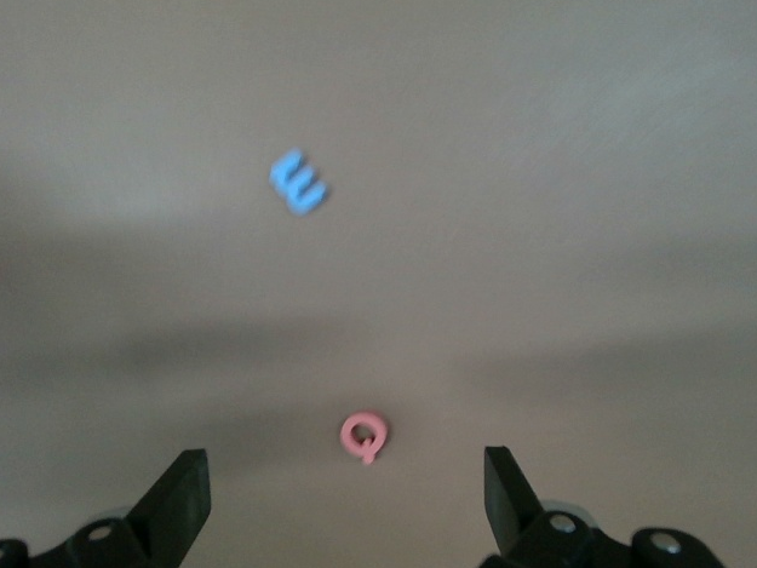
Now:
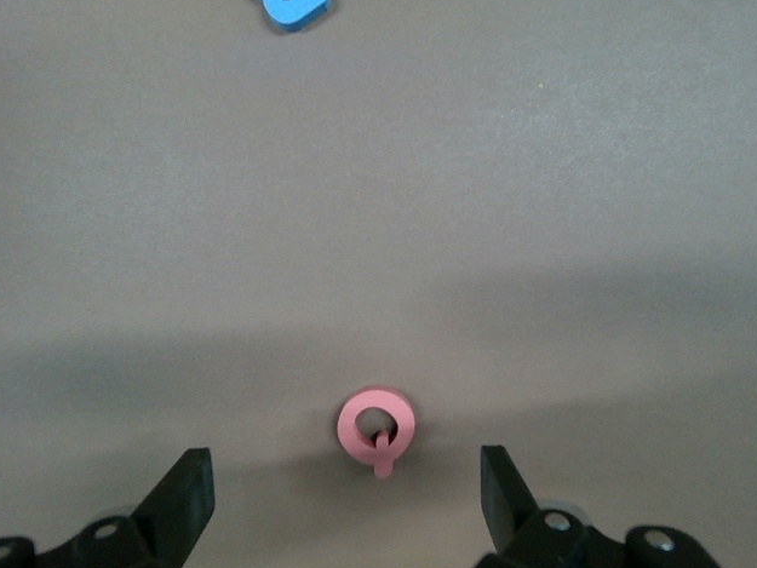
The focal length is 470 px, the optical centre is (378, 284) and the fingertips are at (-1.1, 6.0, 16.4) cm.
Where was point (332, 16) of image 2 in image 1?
[324, 206]
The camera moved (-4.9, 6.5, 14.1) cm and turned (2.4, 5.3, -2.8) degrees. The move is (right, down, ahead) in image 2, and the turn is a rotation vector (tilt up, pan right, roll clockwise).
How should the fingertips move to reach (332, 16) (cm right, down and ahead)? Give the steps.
Match in image 1: (324, 206)
Lens distortion: small
Corrected for the turn = (324, 206) rotated by (-2.4, -5.3, 2.8) degrees = (283, 221)
Parallax in y = 221 - 16 = 205 px
Pixels from centre = 221 - 284 = -63 px
Depth = (focal length · move down - pixels from centre · move ahead) / parallax = (470 · 6.5 - (-63) · 14.1) / 205 = (3055 - (-888.3)) / 205 = 3943.3 / 205 = 19.2 cm
Right of the camera = (x - centre x) · depth / focal length = (332 - 378) · 19.2 / 470 = -1.9 cm
Down from the camera = (y - centre y) · depth / focal length = (16 - 284) · 19.2 / 470 = -10.9 cm
Offset = (right, down, depth) - fingertips = (-1.9, -10.9, 19.2) - (-1.1, 6.0, 16.4) = (-0.8, -16.9, 2.8) cm
Between the fingers? no
